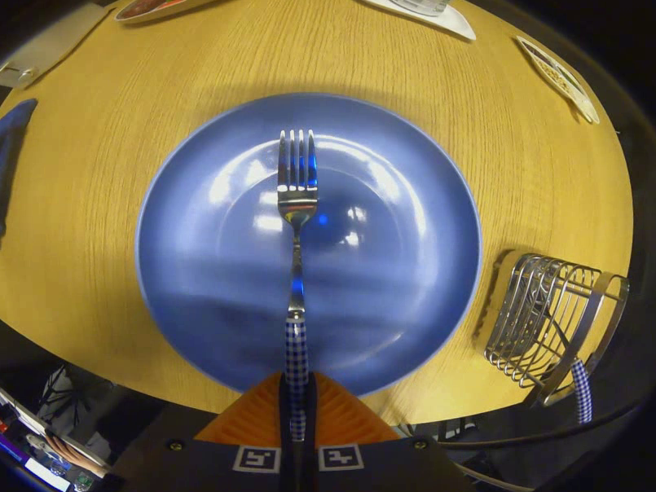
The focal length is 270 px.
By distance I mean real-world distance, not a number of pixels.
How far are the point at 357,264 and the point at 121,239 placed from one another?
0.174 m

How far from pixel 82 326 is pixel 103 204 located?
0.443 ft

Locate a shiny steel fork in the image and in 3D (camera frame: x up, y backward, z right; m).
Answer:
(297,205), at (0.025, -0.139, -0.016)

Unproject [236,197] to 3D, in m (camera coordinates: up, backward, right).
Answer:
(0.035, -0.156, -0.055)

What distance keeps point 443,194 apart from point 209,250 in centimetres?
15.5

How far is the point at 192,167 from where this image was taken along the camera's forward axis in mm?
138

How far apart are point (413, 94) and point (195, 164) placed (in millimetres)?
168

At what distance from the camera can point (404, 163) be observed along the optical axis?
0.522ft

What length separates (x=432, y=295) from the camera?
6.60 inches

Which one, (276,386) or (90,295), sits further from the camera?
(90,295)

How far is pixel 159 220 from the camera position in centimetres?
13.5

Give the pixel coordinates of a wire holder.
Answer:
[538, 319]

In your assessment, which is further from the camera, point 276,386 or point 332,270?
point 332,270

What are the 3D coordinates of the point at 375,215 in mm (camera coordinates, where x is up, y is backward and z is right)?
(23, -168, 30)

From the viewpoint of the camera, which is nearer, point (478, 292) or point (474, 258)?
point (474, 258)

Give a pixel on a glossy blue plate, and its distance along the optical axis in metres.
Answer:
(228, 295), 0.162 metres

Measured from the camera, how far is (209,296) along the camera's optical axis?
6.24 inches

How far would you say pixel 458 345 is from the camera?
18.8cm

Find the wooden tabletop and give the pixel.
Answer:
(179, 75)

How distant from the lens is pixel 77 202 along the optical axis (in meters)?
0.148

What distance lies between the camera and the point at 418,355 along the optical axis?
156 millimetres
